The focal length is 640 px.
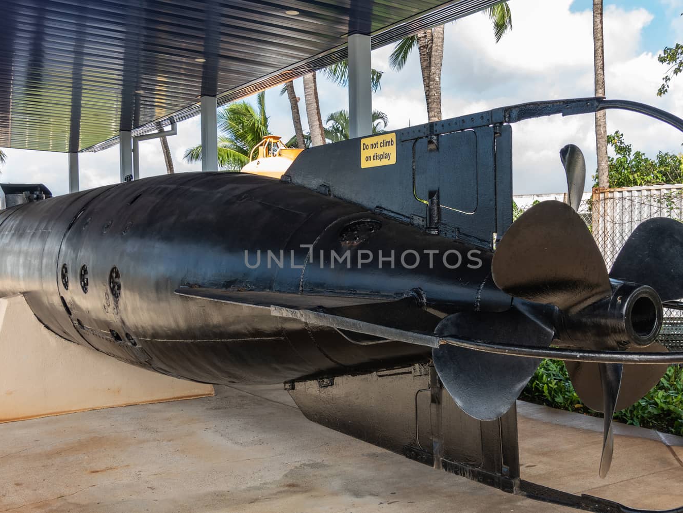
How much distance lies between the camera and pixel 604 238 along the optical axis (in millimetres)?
9174

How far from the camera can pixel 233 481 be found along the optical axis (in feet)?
14.1

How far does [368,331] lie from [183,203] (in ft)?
8.42

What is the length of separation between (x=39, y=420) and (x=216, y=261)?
10.3 ft

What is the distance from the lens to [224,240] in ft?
13.4

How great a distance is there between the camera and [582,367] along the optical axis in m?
3.12

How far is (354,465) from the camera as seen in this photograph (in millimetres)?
4558

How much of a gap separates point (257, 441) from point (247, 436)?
145 mm

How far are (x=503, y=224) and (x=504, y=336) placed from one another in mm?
745

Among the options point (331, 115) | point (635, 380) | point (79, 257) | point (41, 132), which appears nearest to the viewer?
point (635, 380)

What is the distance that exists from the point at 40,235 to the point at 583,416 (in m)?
5.45

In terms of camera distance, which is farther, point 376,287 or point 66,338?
point 66,338

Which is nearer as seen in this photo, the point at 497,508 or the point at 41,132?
the point at 497,508

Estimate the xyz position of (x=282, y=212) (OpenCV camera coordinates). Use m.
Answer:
(-0.38, -0.28, 4.10)

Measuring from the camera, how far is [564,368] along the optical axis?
23.6 feet

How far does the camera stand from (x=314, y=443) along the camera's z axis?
5.13 meters

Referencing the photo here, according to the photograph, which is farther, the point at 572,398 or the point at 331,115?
the point at 331,115

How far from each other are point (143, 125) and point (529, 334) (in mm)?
16108

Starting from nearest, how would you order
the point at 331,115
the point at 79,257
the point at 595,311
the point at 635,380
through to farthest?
the point at 595,311 < the point at 635,380 < the point at 79,257 < the point at 331,115

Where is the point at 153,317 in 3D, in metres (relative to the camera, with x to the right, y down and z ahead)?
(-1.28, 0.42, 4.40)

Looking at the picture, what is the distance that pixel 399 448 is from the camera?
3611 millimetres

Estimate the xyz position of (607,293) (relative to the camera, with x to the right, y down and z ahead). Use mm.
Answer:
(1090, 153, 2582)

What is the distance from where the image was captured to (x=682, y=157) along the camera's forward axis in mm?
15017
